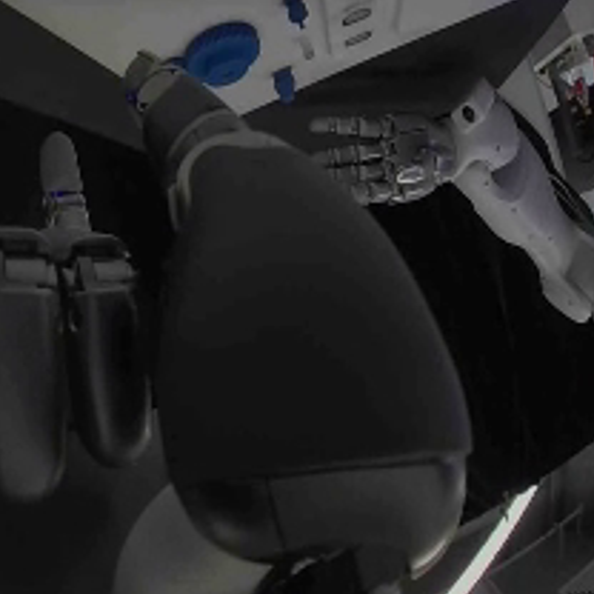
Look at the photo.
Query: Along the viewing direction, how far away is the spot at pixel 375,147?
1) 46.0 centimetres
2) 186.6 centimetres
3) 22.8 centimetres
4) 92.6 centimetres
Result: 1
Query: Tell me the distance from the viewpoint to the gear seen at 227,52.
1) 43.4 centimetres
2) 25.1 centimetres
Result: 2
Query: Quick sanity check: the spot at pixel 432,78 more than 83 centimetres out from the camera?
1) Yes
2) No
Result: 2
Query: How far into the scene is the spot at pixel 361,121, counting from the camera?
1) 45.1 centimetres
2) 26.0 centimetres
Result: 1
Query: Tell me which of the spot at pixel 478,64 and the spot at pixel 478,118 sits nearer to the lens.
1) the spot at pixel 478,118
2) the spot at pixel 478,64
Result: 1
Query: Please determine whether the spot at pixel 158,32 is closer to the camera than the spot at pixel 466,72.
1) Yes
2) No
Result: 1
